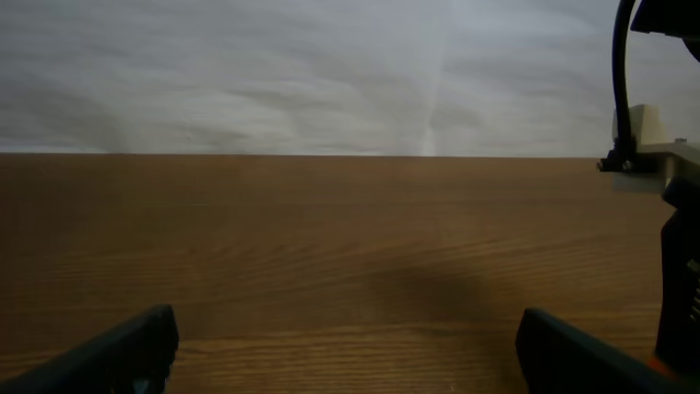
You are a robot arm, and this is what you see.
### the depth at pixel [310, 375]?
271 mm

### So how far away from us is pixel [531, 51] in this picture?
606 mm

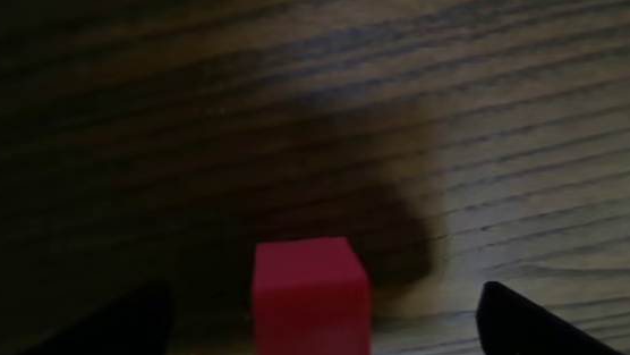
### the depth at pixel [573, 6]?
106 mm

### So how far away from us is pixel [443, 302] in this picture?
117 mm

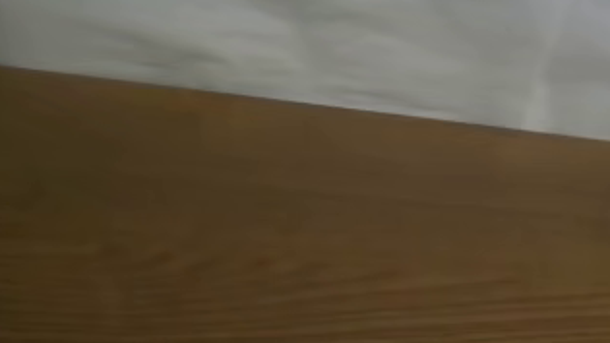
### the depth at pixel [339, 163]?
542 mm

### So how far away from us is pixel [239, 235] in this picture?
432 mm

